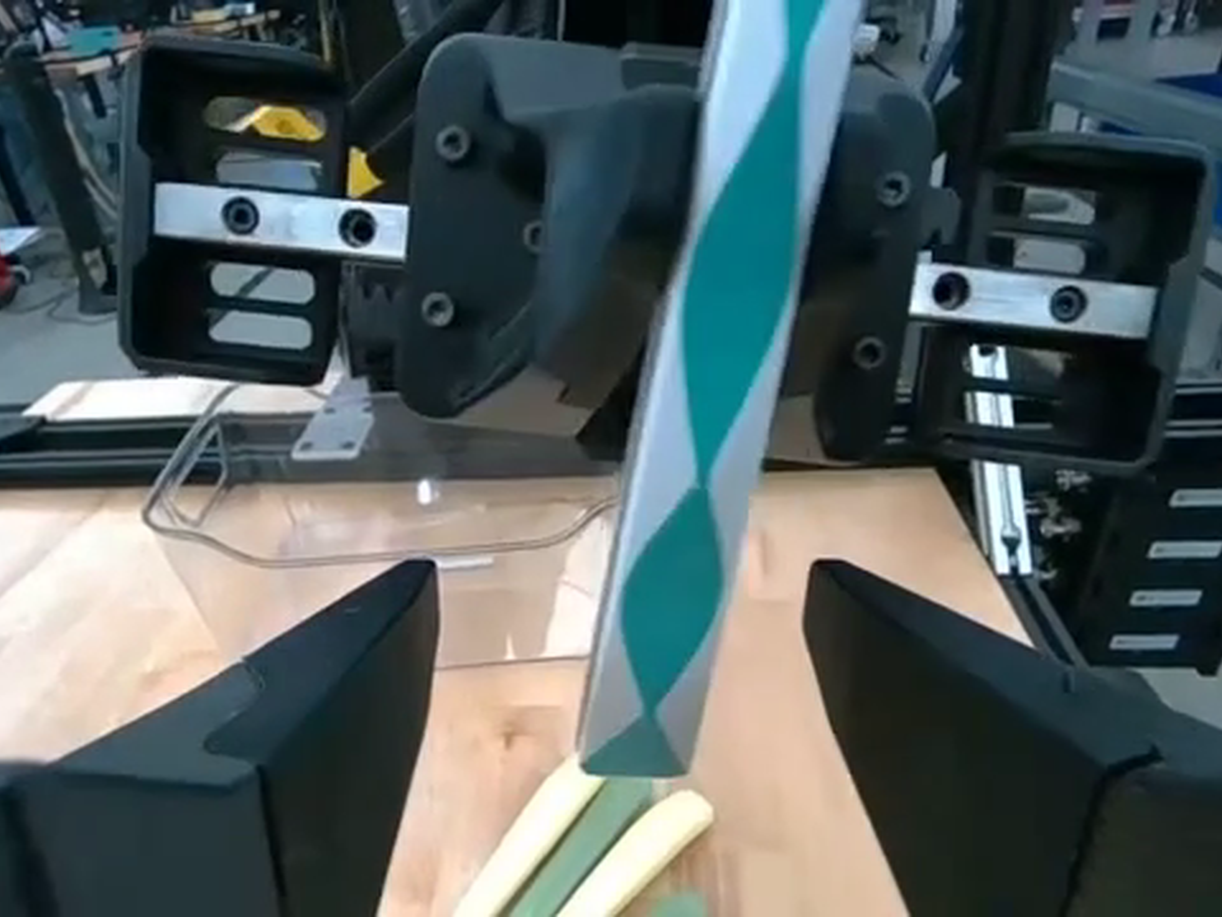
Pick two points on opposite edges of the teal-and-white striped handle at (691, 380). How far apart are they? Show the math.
Real size ~ 1.3 cm
Edges: (641, 370), (774, 397)
Size in pixels = sqrt((774 - 641)**2 + (397 - 370)**2) = 136 px
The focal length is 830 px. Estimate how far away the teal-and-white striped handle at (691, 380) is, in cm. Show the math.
Depth = focal length * real size / size in pixels = 830 * 1.3 / 136 = 7.9 cm
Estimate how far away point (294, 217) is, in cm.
14.2
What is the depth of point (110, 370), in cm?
301.7
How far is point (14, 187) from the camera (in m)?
3.882
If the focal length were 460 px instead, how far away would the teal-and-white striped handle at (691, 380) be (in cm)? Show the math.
Depth = focal length * real size / size in pixels = 460 * 1.3 / 136 = 4.4 cm
